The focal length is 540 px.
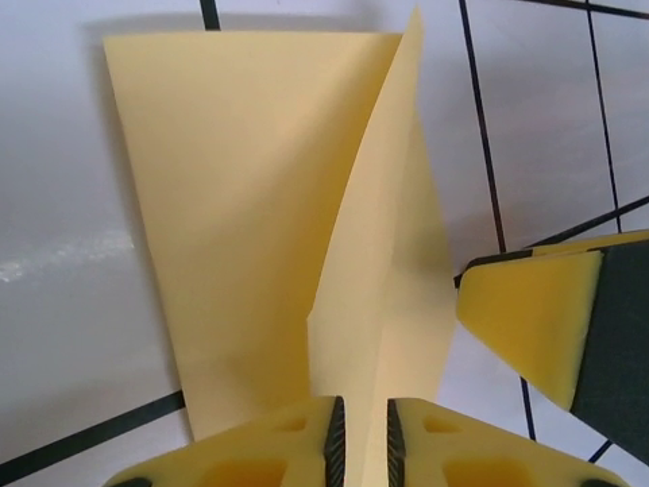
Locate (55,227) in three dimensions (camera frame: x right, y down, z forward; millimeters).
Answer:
(-51, -3, 105)

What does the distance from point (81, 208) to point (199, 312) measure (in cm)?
3.3

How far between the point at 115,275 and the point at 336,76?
0.258 ft

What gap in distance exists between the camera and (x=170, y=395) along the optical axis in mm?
118

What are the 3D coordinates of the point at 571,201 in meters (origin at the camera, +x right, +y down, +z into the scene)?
(0.107, -0.018, 0.225)

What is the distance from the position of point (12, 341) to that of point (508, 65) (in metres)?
0.183

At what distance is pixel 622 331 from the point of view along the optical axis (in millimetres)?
109

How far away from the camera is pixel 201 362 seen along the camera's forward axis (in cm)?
12.2

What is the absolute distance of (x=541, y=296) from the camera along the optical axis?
120 millimetres

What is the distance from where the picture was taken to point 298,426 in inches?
3.19

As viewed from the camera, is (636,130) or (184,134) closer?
(184,134)

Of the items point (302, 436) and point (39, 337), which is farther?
point (39, 337)

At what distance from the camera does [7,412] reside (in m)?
0.100

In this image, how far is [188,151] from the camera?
121mm

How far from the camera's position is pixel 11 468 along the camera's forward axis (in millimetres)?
100

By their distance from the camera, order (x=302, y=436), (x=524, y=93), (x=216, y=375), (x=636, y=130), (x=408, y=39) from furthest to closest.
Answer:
(x=636, y=130) → (x=524, y=93) → (x=408, y=39) → (x=216, y=375) → (x=302, y=436)

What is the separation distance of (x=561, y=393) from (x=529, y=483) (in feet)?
0.175

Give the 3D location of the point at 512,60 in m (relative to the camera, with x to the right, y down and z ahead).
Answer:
(0.073, -0.072, 0.201)

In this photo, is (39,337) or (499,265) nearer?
(39,337)

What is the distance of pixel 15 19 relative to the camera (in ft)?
0.334

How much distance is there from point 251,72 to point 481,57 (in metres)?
0.098

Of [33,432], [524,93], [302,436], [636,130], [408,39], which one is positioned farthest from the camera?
[636,130]

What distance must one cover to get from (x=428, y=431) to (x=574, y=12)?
0.746 ft
